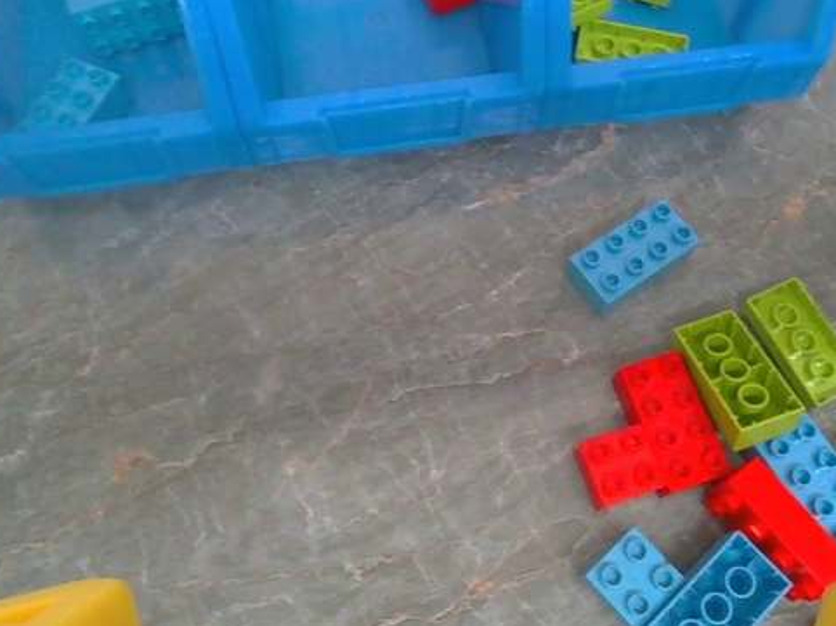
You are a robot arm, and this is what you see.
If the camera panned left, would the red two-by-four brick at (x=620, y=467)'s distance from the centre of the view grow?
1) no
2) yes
2
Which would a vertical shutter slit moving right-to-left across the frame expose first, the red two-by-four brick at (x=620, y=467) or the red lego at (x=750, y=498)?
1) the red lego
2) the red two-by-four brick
1
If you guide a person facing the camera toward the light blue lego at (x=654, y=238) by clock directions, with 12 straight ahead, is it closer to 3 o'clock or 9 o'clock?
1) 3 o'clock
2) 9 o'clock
2
